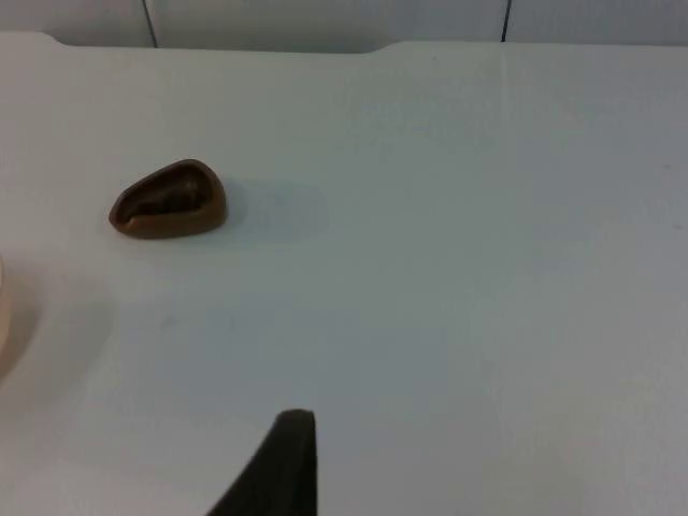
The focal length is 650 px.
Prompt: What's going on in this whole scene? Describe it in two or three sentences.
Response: A pale, smooth surface fills most of the view, with a shiny brown object with a sunken middle lying toward the upper left. Part of a pale, rounded thing peeks in at the left edge, and a dark gripper tip sticks up from the bottom. Along the top, behind the surface, are light grey panels separated by dark seams.

Prompt: Estimate the true distance between the spot @ (x=168, y=199) and the spot at (x=393, y=38).
Response: Approx. 352 mm

Prompt: Which of these two is further from the camera: the spot at (x=649, y=96), the spot at (x=598, y=312)?
Response: The spot at (x=649, y=96)

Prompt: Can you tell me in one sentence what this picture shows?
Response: A small, glossy brown, hollow-looking object with a rounded teardrop shape rests on a mostly empty white surface, with a dark gripper tip poking in from below.

Prompt: What distance is the spot at (x=452, y=389) from the camera at?
Response: Approx. 440 mm

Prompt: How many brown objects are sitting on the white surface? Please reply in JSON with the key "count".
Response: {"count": 1}

